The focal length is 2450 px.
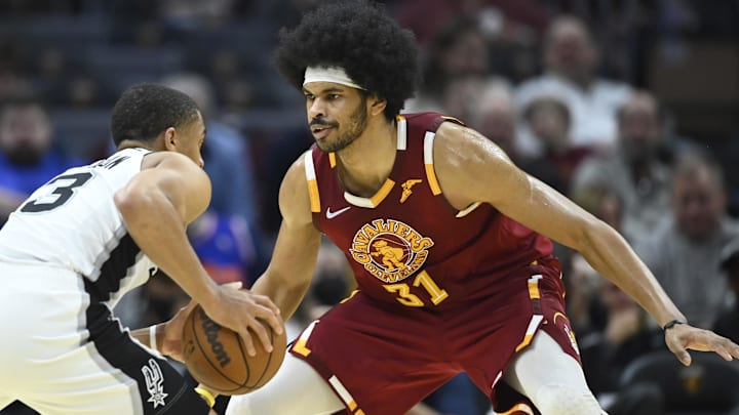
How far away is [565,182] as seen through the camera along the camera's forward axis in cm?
1794

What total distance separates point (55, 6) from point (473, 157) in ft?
45.1

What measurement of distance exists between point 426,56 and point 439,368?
9630mm

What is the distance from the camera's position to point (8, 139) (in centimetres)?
1784

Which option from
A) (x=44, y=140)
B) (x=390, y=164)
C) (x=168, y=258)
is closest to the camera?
(x=168, y=258)

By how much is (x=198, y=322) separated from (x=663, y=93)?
14226mm

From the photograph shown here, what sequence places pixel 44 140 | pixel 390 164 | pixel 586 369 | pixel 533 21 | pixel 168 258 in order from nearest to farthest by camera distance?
pixel 168 258, pixel 390 164, pixel 586 369, pixel 44 140, pixel 533 21

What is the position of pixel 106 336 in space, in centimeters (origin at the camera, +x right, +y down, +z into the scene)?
(-96, 47, 895)

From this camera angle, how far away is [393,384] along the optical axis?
1065 centimetres

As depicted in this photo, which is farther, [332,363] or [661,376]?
[661,376]

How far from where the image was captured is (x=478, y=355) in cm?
1032

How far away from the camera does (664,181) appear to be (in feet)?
60.2

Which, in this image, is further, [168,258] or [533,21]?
[533,21]

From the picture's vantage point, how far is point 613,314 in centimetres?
1644

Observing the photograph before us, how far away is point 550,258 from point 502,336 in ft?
3.00

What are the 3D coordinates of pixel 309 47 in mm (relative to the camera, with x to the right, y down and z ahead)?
(-252, -672, 10297)

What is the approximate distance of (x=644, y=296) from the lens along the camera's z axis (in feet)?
31.9

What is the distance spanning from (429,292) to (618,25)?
1269cm

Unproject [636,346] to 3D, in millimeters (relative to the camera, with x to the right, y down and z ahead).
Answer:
(1707, 891, 15656)

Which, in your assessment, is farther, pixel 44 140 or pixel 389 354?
pixel 44 140

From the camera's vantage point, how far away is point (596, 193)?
17.4 metres

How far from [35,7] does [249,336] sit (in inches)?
564

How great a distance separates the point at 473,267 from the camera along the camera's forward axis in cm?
1056
